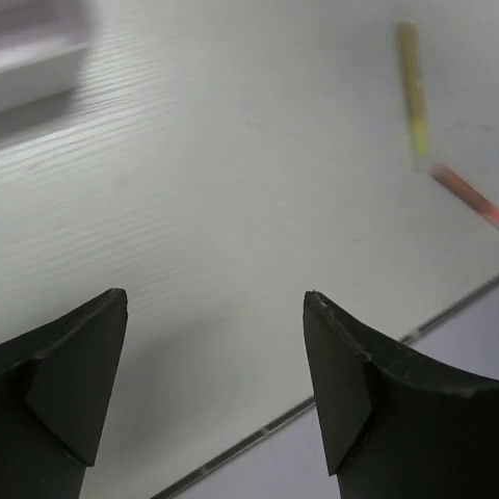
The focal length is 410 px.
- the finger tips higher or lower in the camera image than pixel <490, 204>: lower
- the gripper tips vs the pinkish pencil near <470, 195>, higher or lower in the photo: lower
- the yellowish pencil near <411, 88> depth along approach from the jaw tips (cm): 22.8
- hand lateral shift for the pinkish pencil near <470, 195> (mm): 223 right
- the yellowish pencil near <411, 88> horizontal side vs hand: right
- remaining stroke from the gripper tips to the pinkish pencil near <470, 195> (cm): 19.2
